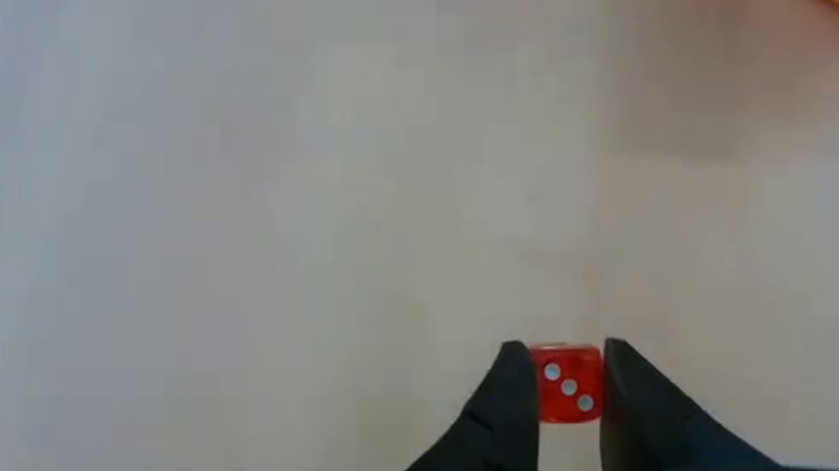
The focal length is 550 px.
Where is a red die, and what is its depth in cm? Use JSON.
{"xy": [568, 363], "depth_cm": 9.6}
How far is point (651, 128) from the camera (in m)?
0.193
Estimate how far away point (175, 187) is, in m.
0.184
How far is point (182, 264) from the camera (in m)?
0.181
